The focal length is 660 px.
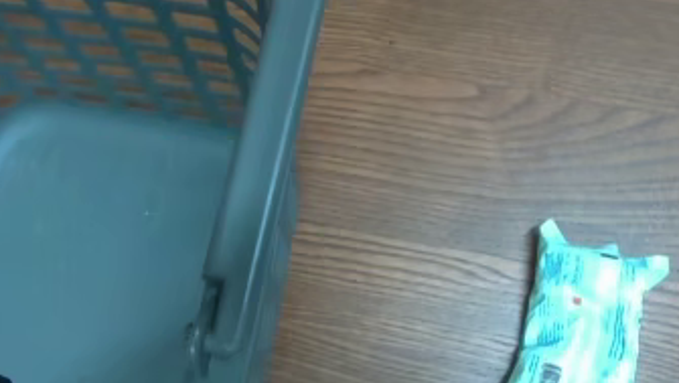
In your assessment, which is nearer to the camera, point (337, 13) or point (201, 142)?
point (201, 142)

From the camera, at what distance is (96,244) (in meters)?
0.446

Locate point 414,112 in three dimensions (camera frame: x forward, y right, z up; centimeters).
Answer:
(47.7, 5.5, 5.8)

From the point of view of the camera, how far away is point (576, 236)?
0.446 m

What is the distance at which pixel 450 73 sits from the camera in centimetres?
48.2

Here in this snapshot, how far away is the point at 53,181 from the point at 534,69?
0.350 meters

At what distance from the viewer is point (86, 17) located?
339 millimetres

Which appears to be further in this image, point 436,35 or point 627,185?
point 436,35

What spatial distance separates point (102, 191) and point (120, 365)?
0.117 metres

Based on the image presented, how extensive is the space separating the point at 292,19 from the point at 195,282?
0.277 m

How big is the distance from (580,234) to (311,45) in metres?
0.315

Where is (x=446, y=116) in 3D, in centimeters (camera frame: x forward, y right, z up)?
(47.5, 7.8, 5.4)

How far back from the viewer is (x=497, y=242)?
449 mm

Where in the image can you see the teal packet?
(582, 353)

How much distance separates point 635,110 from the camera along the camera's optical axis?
1.520ft

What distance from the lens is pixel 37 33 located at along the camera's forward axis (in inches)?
14.50

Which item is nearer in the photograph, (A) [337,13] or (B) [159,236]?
(B) [159,236]

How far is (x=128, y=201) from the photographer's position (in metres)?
0.451
